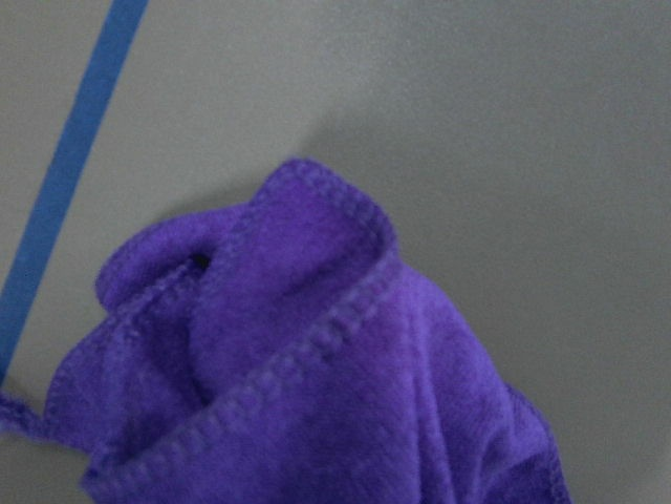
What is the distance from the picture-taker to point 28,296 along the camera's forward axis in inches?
5.91

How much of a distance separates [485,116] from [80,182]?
126mm

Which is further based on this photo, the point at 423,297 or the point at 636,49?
the point at 636,49

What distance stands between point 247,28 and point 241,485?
0.127m

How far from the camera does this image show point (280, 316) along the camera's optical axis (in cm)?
12.4

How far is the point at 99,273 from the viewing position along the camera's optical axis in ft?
0.463

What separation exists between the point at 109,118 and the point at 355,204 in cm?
8.2

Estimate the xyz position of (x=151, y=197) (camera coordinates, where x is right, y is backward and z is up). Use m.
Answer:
(-0.057, -0.149, 0.016)

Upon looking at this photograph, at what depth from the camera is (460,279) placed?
5.99 inches

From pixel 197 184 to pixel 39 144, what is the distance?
50 millimetres

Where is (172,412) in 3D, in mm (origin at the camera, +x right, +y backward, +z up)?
(-42, -124, -41)

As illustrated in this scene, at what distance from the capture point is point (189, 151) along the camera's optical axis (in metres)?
0.149

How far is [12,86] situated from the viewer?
0.147 meters

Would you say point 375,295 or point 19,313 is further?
point 19,313

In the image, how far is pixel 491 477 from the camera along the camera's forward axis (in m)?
0.134

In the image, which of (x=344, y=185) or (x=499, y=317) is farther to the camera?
(x=499, y=317)

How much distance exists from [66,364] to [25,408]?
0.029 m

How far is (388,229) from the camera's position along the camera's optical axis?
124mm

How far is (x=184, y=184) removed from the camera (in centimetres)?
14.9

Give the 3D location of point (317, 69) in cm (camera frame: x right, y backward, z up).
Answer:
(-0.6, -14.8, 5.5)

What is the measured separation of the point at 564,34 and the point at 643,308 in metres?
0.089
